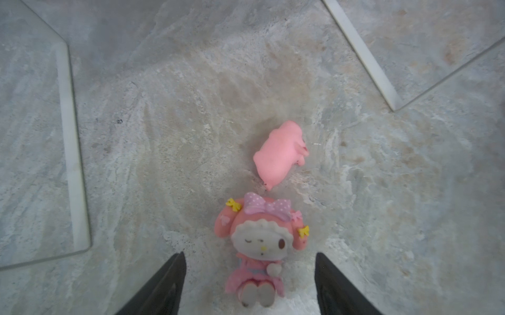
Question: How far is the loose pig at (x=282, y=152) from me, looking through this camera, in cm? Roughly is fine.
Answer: It's roughly 12 cm from the lens.

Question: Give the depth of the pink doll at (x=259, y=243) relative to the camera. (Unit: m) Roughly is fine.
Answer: I'd estimate 0.10 m.

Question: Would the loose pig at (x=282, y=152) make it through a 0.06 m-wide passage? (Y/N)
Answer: Y

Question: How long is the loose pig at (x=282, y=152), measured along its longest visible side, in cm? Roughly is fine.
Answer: About 4 cm.

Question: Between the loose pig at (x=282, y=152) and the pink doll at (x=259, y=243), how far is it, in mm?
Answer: Roughly 57 mm in a straight line.

